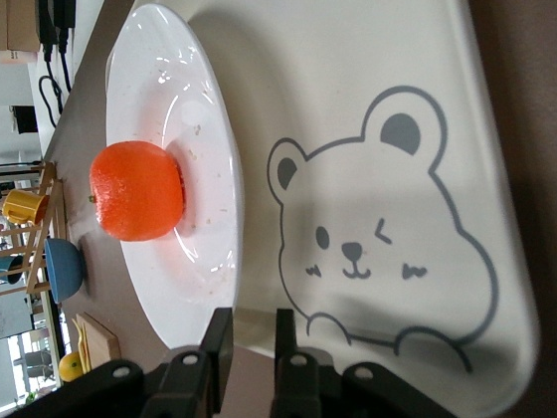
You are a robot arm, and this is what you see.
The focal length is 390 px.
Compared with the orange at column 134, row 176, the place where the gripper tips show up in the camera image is lower.
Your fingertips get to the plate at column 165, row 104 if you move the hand 7 cm to the left, 11 cm up and 13 cm forward.
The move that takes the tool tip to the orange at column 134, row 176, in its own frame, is 9 cm to the left, 6 cm up and 11 cm forward.
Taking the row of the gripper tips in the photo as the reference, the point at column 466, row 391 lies below it.
